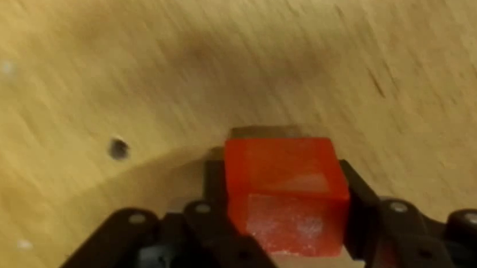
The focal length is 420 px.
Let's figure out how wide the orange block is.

4.0 cm

